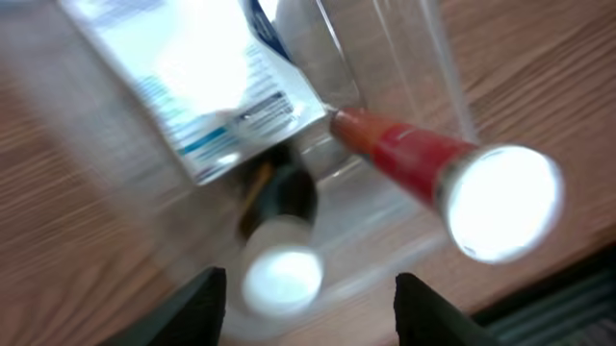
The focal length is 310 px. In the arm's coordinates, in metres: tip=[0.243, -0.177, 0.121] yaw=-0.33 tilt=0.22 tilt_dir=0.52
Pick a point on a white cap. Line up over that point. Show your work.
White cap: at (281, 259)
Where the gripper would land: (299, 257)
Offset right in the picture ≈ -0.006 m
Offset up in the picture ≈ 0.000 m
Picture right, in the arm's axes = (cos(yaw), sin(yaw)) = (cos(-0.33), sin(-0.33)) = (0.946, -0.324)
Picture up, in the arm's axes = (-sin(yaw), cos(yaw)) = (0.324, 0.946)
Move = offset right · picture right + offset up · picture up = -0.006 · (0.946, -0.324) + 0.000 · (0.324, 0.946) = (-0.006, 0.002) m
Goal = tip + move = (0.243, -0.177) + (-0.006, 0.002) = (0.237, -0.175) m
Distance to move = √((-0.006)² + 0.002²) = 0.006 m
Lined up before moving (within 0.02 m)? 0.006 < 0.02, so yes
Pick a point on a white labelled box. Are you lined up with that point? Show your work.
White labelled box: at (207, 81)
Where the gripper would land: (299, 257)
Offset right in the picture ≈ -0.037 m
Offset up in the picture ≈ 0.060 m
Picture right, in the arm's axes = (cos(yaw), sin(yaw)) = (cos(-0.33), sin(-0.33)) = (0.946, -0.324)
Picture up, in the arm's axes = (-sin(yaw), cos(yaw)) = (0.324, 0.946)
Move = offset right · picture right + offset up · picture up = -0.037 · (0.946, -0.324) + 0.060 · (0.324, 0.946) = (-0.016, 0.069) m
Goal = tip + move = (0.243, -0.177) + (-0.016, 0.069) = (0.227, -0.108) m
Distance to move = √((-0.016)² + 0.069²) = 0.071 m
Lined up (within 0.02 m)? 0.071 ≥ 0.02, so no
